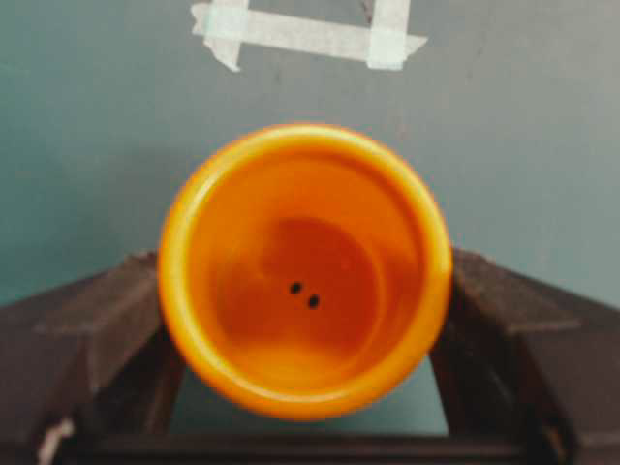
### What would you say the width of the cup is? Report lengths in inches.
Best guess: 2.2 inches.

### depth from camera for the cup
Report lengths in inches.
It's 6.4 inches away.

